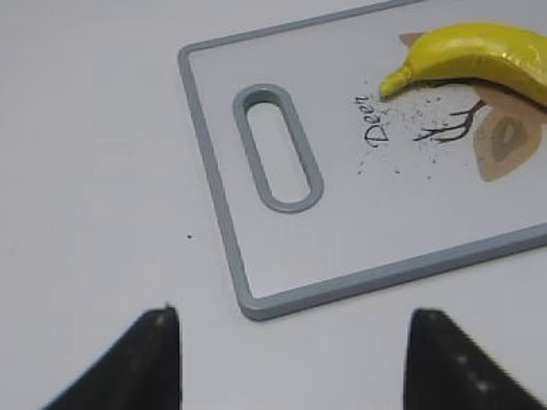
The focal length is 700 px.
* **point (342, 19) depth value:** 51.1 cm.
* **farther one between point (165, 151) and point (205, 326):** Point (165, 151).
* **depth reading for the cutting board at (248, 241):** 40.2 cm.
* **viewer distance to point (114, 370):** 9.5 cm.
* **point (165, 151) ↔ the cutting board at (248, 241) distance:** 9.3 cm.
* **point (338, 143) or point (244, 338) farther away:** Point (338, 143).
